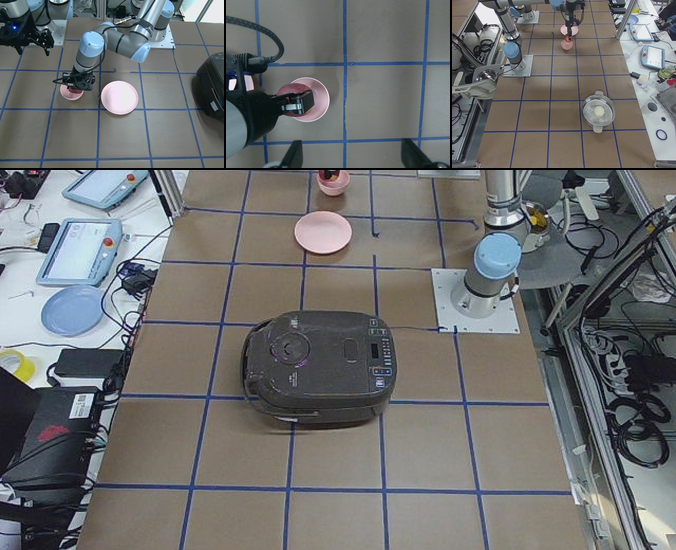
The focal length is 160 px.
Depth-wise, along the approach, the bowl at (321,101) lies in front of the fingers by 31.8 cm.
The left/right displacement of the bowl at (321,101) relative to the tool tip is 6.7 cm to the left.
